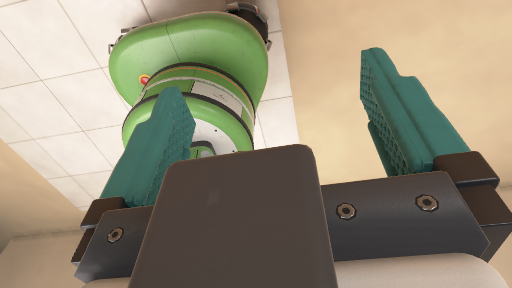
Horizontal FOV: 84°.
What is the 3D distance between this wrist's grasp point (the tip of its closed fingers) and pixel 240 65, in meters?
0.785

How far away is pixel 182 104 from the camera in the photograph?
0.512 feet

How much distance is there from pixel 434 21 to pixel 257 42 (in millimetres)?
693

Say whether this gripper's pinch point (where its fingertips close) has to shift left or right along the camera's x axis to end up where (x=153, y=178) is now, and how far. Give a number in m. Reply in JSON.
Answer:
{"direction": "left", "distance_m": 0.047}

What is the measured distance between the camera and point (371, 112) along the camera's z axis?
0.436ft

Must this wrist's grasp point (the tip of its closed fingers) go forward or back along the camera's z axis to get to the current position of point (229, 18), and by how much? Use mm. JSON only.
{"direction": "forward", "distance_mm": 680}

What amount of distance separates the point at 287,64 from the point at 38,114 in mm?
1229

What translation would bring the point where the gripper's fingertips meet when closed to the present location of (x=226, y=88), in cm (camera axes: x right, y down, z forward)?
(-9.4, -13.5, 68.4)

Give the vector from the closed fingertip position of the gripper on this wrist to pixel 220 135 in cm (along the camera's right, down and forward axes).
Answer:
(-10.6, 0.5, 63.4)

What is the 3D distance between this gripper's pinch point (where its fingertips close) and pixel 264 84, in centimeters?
82.5

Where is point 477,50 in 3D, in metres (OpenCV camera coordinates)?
(0.870, -0.367, 1.118)

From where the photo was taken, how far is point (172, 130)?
0.138 meters

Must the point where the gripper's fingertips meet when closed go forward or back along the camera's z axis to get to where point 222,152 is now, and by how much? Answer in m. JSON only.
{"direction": "forward", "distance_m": 0.680}

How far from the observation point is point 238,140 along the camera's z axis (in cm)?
80.4

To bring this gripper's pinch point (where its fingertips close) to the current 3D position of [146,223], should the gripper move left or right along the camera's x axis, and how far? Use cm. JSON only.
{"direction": "left", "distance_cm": 3.7}

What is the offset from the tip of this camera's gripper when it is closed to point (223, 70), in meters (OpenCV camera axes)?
(-0.109, -0.200, 0.732)

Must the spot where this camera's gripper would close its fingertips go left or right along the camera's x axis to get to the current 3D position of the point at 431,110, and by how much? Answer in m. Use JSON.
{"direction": "right", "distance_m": 0.053}

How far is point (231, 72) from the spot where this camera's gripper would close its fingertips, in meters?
0.800

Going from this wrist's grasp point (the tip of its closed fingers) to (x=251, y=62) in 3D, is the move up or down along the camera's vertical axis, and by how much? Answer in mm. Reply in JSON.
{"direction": "up", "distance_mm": 228}

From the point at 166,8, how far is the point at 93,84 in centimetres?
51.3
